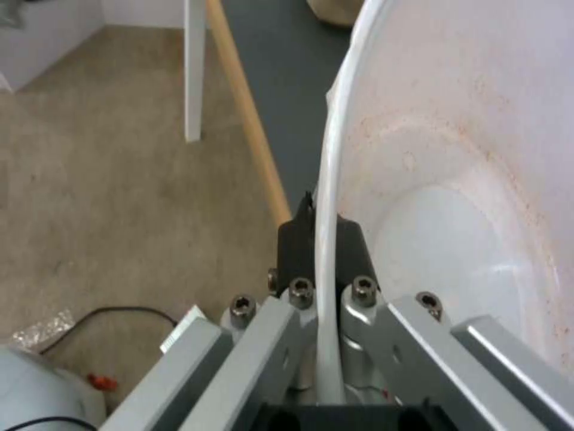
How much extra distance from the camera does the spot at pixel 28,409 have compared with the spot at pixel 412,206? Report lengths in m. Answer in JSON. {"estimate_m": 0.372}
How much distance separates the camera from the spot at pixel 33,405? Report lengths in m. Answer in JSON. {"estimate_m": 0.556}
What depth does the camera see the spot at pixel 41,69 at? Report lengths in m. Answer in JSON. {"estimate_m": 1.017}
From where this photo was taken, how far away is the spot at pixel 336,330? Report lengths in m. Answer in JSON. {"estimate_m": 0.096}
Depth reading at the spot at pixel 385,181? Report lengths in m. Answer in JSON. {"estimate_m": 0.174}
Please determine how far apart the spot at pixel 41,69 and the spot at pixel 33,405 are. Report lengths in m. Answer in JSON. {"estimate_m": 0.888}
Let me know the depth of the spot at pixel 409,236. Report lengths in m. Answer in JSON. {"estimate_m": 0.176}
